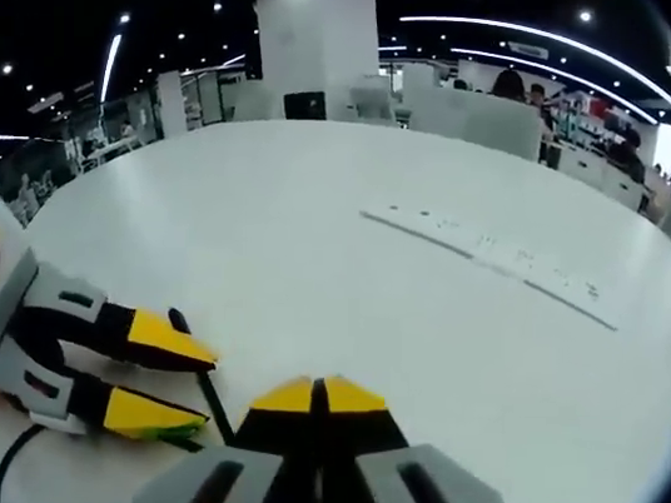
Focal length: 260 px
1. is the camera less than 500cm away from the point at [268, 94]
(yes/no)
yes
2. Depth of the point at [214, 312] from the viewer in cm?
16.8
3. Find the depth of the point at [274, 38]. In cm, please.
218.2
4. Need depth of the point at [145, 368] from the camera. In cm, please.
12.3
